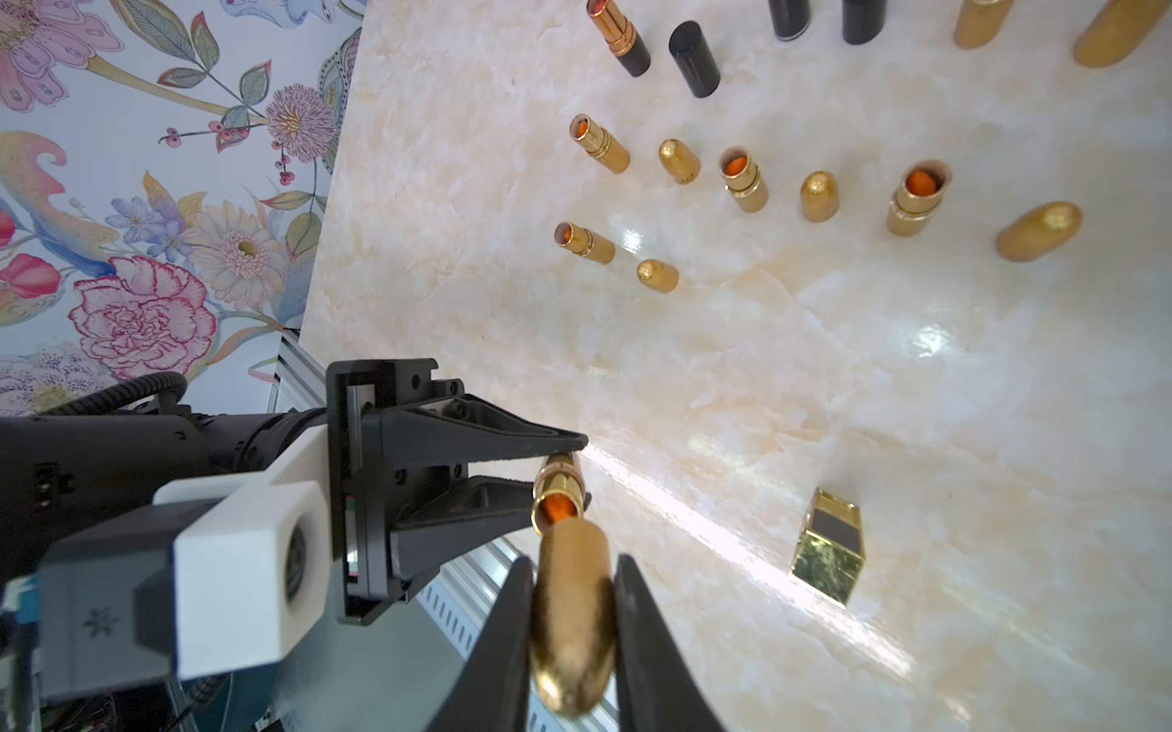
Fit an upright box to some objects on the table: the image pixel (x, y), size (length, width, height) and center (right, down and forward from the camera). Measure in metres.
1. black lipstick cap: [688, 47], [0.019, 0.019, 0.048], [0.072, -0.181, 0.260] m

